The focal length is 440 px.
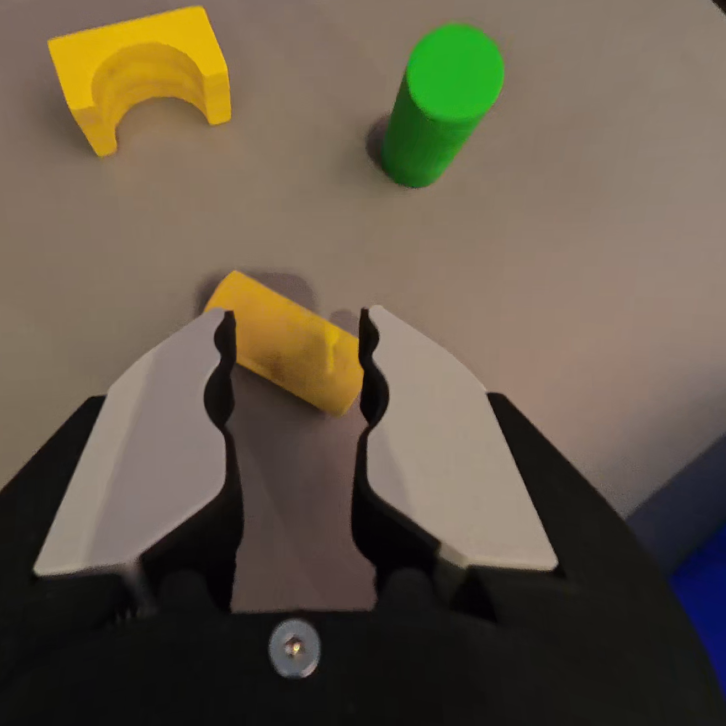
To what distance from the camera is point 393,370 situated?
103 mm

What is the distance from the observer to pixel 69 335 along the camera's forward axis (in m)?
0.160

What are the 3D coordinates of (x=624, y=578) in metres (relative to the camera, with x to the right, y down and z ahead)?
(0.034, 0.029, 0.069)

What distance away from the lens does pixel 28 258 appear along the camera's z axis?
0.521 ft

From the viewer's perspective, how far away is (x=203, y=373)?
96 millimetres

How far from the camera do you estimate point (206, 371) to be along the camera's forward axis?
9.7cm

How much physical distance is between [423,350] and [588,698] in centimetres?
7.1

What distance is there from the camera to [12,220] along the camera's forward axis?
0.159 meters

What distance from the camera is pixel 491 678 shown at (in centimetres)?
5.3

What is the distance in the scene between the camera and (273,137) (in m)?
0.190

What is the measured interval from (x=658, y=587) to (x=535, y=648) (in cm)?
2.3

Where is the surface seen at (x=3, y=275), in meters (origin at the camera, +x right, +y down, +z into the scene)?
(-0.144, -0.035, 0.156)

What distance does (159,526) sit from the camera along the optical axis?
65 mm

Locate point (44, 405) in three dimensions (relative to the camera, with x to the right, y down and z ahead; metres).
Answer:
(-0.123, 0.016, 0.155)
